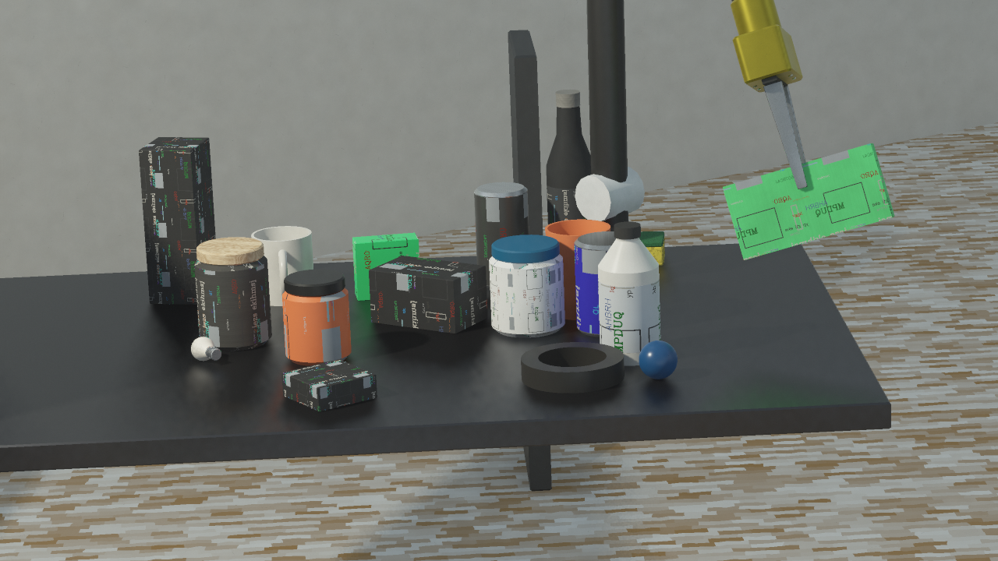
> dist the box at (428, 294) to the ball at (658, 359)?
About 0.35 m apart.
> what depth is point (570, 293) at
Approximately 3.45 m.
> depth from camera for the box at (428, 294)
Close to 3.43 m.
> I'd like the distance from the camera to point (235, 290).
The depth is 3.37 m.
> What's the camera depth reading for the ball at (658, 359)?
About 3.20 m from the camera.
> Estimate, in the real 3D scene, the distance from the jar at (233, 293) to the bottle at (628, 294).
0.46 m or so.
